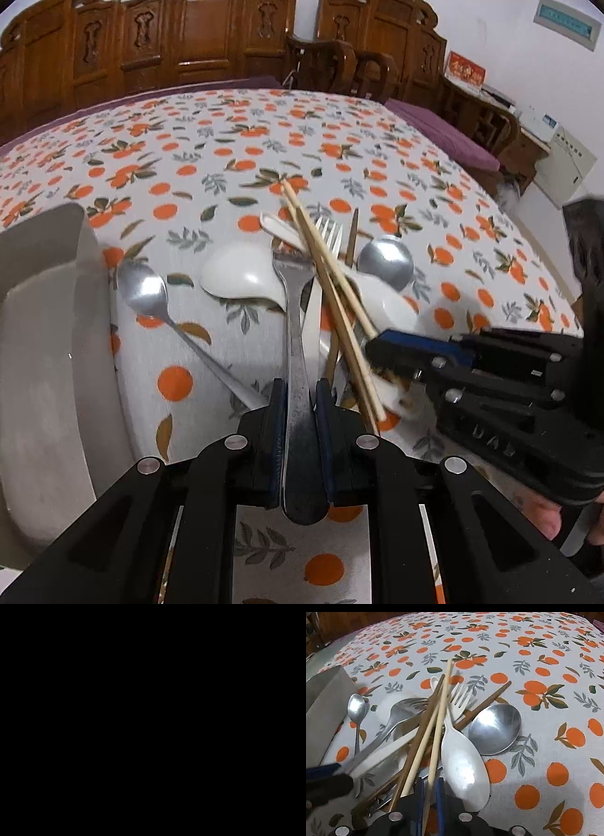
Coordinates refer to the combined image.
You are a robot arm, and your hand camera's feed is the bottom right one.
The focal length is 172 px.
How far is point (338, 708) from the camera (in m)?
0.213
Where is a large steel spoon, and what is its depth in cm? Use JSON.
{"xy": [496, 728], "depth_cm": 12.1}
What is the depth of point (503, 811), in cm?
10.5
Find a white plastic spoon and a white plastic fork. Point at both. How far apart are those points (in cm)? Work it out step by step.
White plastic spoon: at (463, 765), depth ≈ 12.1 cm
White plastic fork: at (460, 701), depth ≈ 16.7 cm
Difference in the image plane ≈ 5.8 cm
Depth difference = 16.7 - 12.1 = 4.6 cm
Distance = √(difference in the image plane² + depth difference²) = √(5.8² + 4.6²) = 7.4 cm
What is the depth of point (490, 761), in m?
0.130
